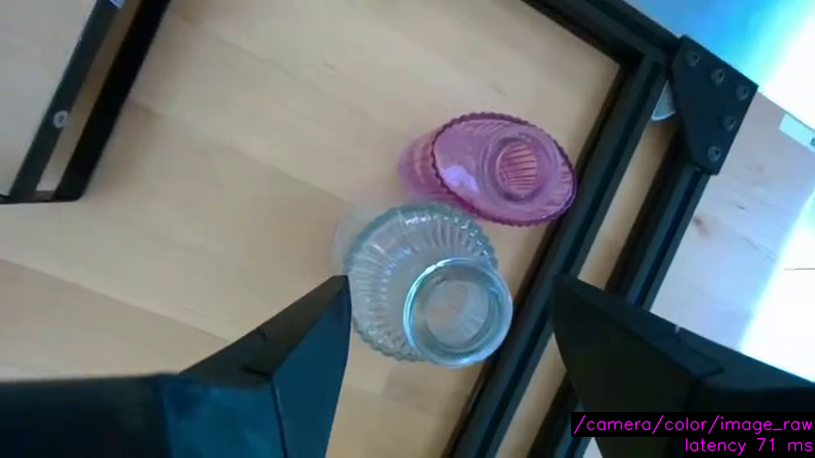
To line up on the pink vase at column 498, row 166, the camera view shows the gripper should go up.
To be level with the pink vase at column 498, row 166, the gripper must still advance 0.064 m.
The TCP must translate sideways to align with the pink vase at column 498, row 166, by 0.025 m right.
